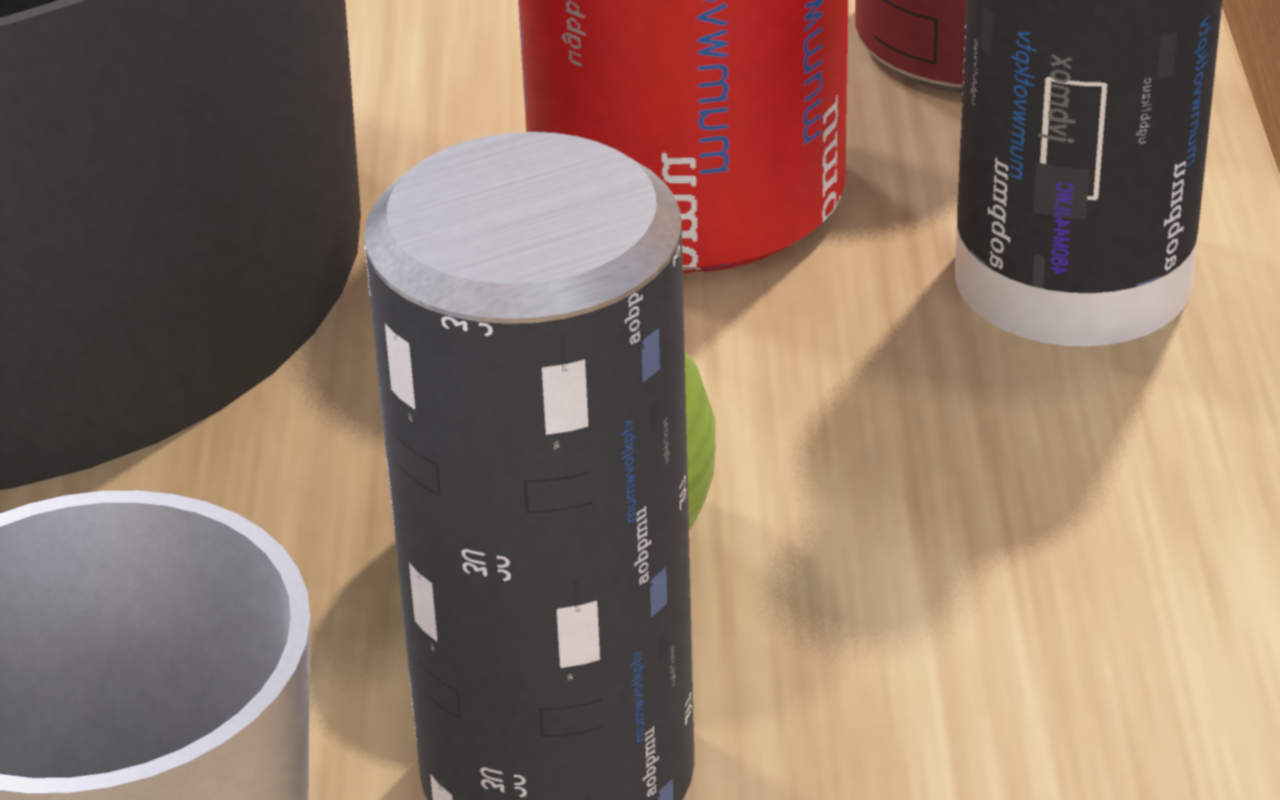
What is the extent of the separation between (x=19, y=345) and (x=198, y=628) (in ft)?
0.500

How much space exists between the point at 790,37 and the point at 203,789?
0.934 feet

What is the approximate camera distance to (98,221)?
0.620 metres

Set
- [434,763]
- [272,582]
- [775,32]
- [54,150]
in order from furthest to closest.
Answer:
[775,32] → [54,150] → [434,763] → [272,582]

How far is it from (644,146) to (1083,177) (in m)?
0.101

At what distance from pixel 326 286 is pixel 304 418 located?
0.134 feet

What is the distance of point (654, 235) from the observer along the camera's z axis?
487 mm

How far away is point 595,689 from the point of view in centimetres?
52.6

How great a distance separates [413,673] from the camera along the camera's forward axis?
1.788 ft

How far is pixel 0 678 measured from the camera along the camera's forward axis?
494 millimetres

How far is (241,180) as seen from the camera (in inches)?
25.37

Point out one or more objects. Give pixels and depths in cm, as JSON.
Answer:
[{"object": "can", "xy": [538, 467], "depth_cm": 49.3}]

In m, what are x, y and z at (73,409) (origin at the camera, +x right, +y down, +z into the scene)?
(-0.123, 0.002, 0.644)

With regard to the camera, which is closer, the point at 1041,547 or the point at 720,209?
the point at 1041,547

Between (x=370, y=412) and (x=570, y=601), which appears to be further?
(x=370, y=412)

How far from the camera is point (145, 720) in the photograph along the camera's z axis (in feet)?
1.672

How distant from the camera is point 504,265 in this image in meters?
0.479

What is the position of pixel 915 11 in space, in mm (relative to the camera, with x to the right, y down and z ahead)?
(70, -99, 755)
